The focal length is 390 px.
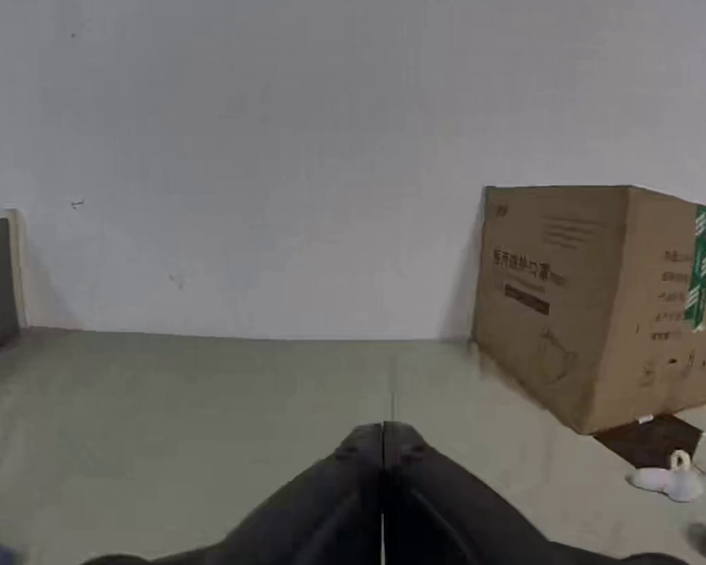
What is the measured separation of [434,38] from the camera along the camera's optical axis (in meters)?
0.99

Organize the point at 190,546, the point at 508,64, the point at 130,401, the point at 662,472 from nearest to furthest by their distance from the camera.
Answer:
the point at 190,546, the point at 662,472, the point at 130,401, the point at 508,64

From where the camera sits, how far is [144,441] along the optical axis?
578 mm

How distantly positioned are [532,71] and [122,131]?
1.27 meters

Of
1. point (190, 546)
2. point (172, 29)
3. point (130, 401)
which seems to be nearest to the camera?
point (190, 546)

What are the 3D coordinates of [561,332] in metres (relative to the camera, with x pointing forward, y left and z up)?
(0.756, -0.448, -0.112)

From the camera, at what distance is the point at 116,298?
3.481ft

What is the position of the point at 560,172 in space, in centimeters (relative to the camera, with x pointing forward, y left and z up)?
(111.8, -67.8, 35.8)

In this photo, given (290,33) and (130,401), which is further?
(290,33)

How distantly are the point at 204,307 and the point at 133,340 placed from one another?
238 mm

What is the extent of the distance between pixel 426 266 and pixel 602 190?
598mm

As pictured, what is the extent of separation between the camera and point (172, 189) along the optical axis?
1.02 meters

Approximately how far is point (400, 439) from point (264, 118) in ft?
3.51

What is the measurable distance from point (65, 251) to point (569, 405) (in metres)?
1.43

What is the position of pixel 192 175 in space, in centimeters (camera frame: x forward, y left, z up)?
(101.8, 45.8, 29.8)

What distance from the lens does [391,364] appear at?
0.99 m

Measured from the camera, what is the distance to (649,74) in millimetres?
1037

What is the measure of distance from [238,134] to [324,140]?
0.801 ft

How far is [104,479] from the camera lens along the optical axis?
46.5 cm

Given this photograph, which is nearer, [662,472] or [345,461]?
[345,461]

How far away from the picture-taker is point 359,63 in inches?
39.29

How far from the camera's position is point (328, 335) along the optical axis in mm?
1162

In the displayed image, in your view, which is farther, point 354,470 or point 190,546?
point 190,546
